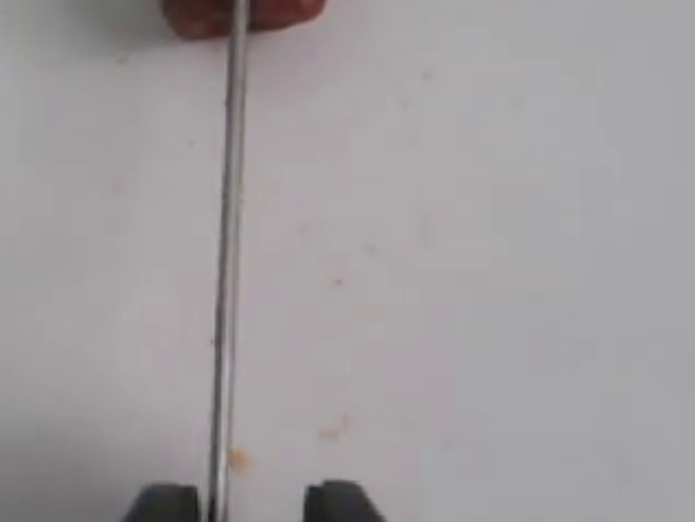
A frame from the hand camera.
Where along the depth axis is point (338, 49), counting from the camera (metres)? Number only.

0.156

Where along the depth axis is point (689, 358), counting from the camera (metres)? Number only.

0.137

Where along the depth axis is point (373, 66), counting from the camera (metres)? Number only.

0.154

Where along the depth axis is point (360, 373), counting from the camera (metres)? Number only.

0.146

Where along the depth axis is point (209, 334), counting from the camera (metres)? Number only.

0.151

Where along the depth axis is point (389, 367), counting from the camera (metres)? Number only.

0.145

